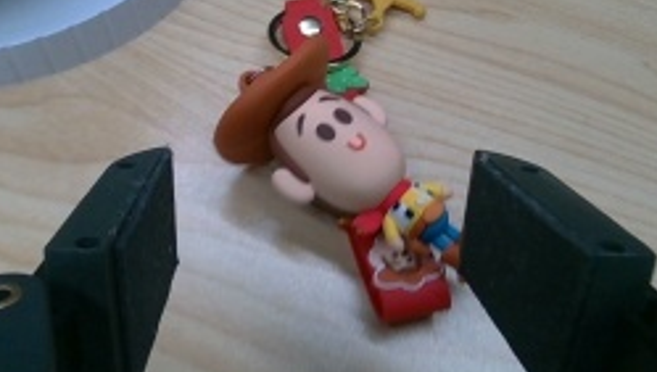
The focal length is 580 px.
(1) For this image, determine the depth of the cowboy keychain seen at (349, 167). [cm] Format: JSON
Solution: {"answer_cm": 13.5}
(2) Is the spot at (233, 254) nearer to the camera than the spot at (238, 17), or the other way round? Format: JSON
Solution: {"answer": "spot at (233, 254)"}
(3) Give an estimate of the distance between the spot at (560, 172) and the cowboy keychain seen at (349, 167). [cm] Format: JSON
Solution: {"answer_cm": 7.0}
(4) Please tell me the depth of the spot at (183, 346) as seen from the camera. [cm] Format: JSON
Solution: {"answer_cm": 13.5}
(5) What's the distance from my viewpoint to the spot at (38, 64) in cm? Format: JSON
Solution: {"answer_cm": 16.7}
